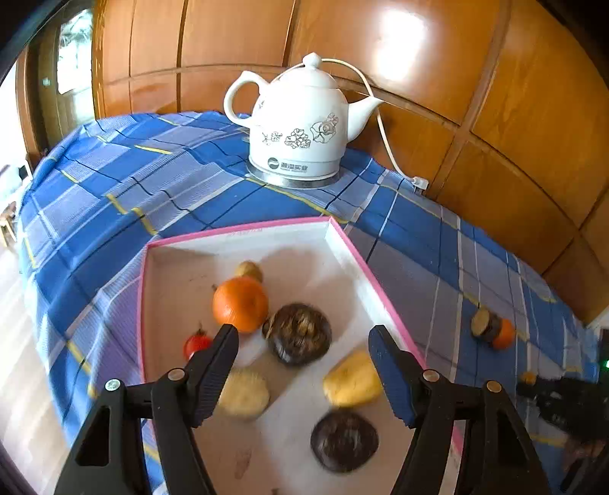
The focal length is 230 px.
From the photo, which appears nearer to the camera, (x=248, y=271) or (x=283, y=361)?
(x=283, y=361)

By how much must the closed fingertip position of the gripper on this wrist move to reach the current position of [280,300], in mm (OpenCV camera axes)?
(-18, -5, 66)

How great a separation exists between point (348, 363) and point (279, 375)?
51 millimetres

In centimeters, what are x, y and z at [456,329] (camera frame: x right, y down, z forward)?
(17.2, 7.2, 21.4)

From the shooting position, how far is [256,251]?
0.22m

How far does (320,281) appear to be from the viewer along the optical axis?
217mm

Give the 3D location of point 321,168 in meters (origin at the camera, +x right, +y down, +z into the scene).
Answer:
(0.026, -0.138, 0.312)

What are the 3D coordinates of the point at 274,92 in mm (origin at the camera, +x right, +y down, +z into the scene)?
(-38, -229, 246)

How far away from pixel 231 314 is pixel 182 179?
0.782 feet

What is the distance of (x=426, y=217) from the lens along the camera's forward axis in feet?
1.13

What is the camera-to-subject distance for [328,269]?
0.23 meters

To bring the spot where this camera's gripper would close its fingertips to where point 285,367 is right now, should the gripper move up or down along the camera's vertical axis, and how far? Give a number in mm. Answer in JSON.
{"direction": "down", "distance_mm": 40}

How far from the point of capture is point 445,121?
0.31 metres

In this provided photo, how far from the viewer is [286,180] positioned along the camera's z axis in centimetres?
31.6

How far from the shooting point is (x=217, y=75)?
1.405ft

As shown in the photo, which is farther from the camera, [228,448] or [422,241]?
[422,241]

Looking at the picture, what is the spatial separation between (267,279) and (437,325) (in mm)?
182

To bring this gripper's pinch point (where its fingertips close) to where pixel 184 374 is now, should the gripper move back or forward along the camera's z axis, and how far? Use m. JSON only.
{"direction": "back", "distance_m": 0.062}

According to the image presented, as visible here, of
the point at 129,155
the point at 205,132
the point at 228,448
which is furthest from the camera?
the point at 205,132

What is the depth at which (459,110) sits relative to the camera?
0.28 metres

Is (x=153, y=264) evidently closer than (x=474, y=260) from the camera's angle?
Yes

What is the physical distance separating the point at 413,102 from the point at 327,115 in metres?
0.21

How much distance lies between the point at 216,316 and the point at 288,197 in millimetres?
198

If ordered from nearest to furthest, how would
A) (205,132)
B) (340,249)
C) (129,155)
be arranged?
1. (340,249)
2. (129,155)
3. (205,132)

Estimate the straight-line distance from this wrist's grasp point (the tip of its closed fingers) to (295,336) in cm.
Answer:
2.7

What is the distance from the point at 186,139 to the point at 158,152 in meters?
0.08

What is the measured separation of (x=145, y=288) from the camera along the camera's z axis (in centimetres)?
15.4
